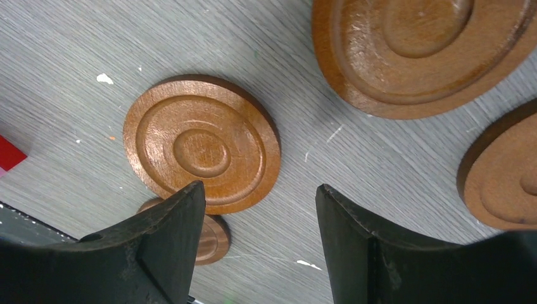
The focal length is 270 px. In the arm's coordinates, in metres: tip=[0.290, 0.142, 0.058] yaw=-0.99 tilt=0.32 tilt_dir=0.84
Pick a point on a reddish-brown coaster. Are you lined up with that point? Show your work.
Reddish-brown coaster: pixel (200, 133)
Going straight down, the gripper lands at: (265, 151)
Gap right in the image ≈ -0.043 m
Gap up in the image ≈ 0.011 m
Image right, in the arm's axes = (cos(yaw), sin(yaw)) = (cos(-0.99), sin(-0.99)) = (0.549, -0.836)
Image up, in the arm's axes = (-sin(yaw), cos(yaw)) = (0.836, 0.549)
Move = gap right × image right + gap up × image up = -0.043 × (0.549, -0.836) + 0.011 × (0.836, 0.549) = (-0.014, 0.042) m
Goal = tip + move = (0.290, 0.142) + (-0.014, 0.042) = (0.276, 0.184) m
Length of the move = √((-0.014)² + 0.042²) = 0.044 m
Lined up (within 0.02 m)? 0.044 ≥ 0.02, so no
